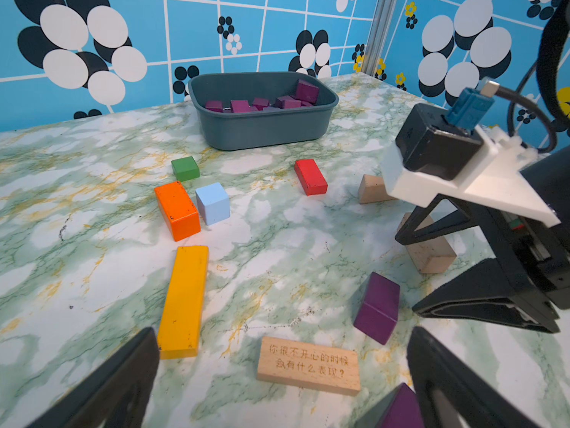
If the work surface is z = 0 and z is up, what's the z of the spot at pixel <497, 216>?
about 5 inches

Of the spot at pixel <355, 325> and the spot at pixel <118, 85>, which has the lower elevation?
the spot at pixel <355, 325>

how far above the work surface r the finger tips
about 5 inches

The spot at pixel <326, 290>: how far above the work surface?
about 0 inches

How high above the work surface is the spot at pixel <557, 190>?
about 6 inches

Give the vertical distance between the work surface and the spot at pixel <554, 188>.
about 6 inches

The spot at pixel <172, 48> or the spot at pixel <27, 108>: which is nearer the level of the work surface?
the spot at pixel <27, 108>

